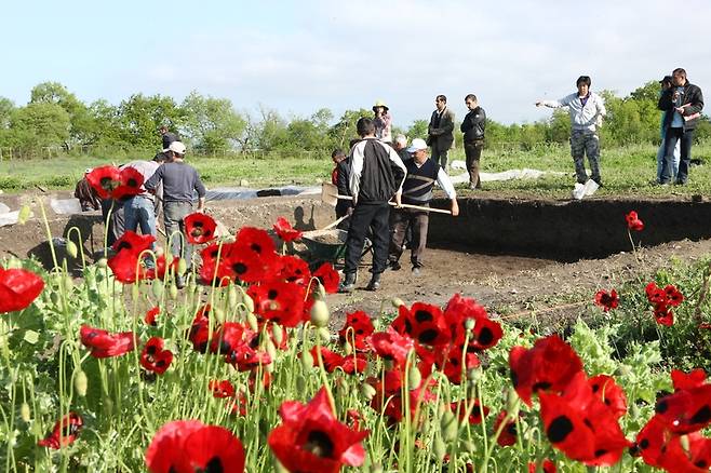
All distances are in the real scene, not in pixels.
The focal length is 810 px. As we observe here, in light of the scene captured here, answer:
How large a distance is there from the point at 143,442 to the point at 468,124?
1348 cm

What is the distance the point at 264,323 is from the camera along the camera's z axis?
2094mm

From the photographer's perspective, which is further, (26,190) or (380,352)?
(26,190)

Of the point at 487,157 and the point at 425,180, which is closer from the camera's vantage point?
the point at 425,180

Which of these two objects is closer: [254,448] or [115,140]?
[254,448]

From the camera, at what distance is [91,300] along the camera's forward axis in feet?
10.3

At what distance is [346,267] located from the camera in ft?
29.0

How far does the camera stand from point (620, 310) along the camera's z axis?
5.25 m

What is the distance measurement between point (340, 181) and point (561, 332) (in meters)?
5.85

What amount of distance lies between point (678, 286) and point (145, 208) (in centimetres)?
560

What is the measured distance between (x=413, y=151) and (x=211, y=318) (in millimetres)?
8144

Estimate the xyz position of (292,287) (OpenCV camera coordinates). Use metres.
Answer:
(-0.16, 0.13, 2.04)

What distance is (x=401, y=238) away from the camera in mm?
10594

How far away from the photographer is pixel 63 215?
11633mm

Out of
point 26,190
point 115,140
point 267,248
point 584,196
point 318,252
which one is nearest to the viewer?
point 267,248

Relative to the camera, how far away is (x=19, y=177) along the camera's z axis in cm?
2566

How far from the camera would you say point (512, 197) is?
42.4 feet

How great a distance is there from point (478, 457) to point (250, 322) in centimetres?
72

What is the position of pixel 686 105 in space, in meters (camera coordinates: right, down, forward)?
(4.61, -1.83, 11.25)

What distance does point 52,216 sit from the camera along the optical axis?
38.9ft

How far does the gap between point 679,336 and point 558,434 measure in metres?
3.75

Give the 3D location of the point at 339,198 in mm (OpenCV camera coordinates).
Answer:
(-207, -506, 10664)

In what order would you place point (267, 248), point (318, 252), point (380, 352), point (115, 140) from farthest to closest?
point (115, 140)
point (318, 252)
point (267, 248)
point (380, 352)
